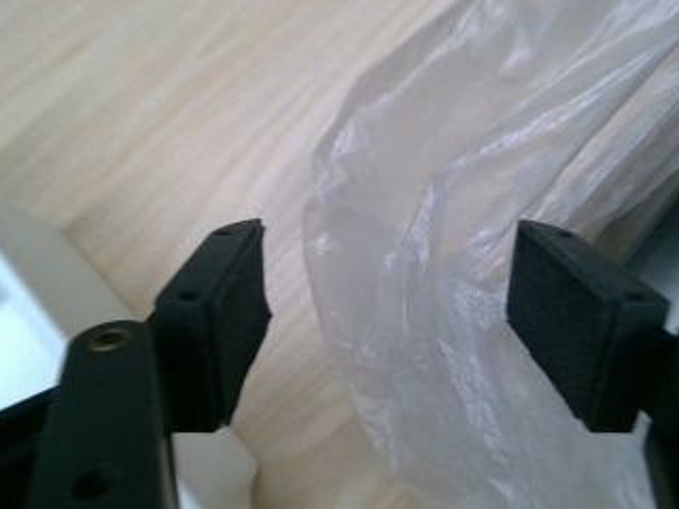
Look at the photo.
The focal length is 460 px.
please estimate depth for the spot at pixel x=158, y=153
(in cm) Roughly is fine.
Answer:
22
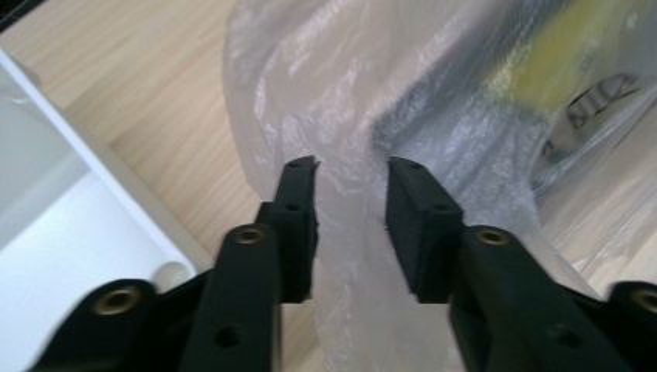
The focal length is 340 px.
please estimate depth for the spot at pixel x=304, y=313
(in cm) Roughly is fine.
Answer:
18
